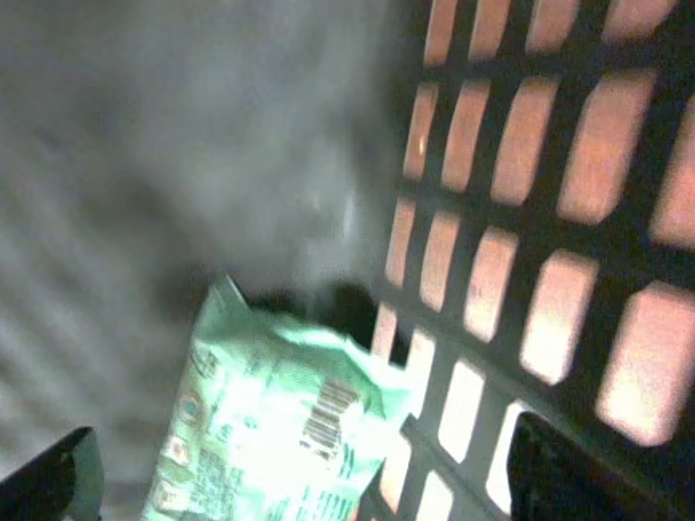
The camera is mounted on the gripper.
sideways offset of the packet from fingertips (cm): right 0.1
the packet approach depth from the gripper tips (cm): 6.2
